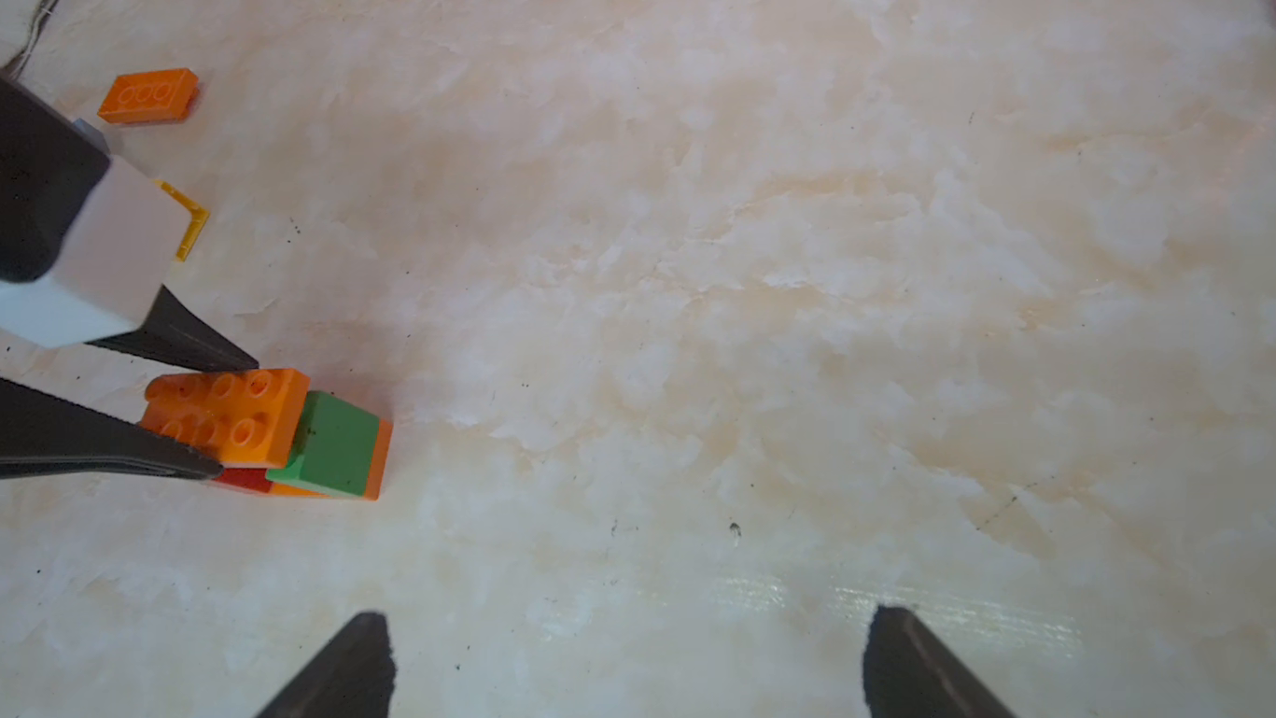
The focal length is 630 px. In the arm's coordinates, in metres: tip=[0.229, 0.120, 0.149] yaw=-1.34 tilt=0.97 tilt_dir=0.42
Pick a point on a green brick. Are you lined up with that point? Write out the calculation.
Green brick: pixel (336, 443)
Where the gripper would land if lowered straight down: (728, 648)
Offset right in the picture ≈ -0.146 m
Offset up in the picture ≈ 0.065 m
Picture right, in the arm's axes = (cos(yaw), sin(yaw)) = (cos(-1.34), sin(-1.34)) = (0.229, -0.973)
Picture up, in the arm's axes = (-sin(yaw), cos(yaw)) = (0.973, 0.229)
Move = offset right * picture right + offset up * picture up = -0.146 * (0.229, -0.973) + 0.065 * (0.973, 0.229) = (0.030, 0.157) m
New position = tip + move = (0.229, 0.120) + (0.030, 0.157) = (0.259, 0.277) m
Distance to move = sqrt(0.030^2 + 0.157^2) = 0.160 m
Lined up (within 0.02 m)? 0.160 >= 0.02, so no
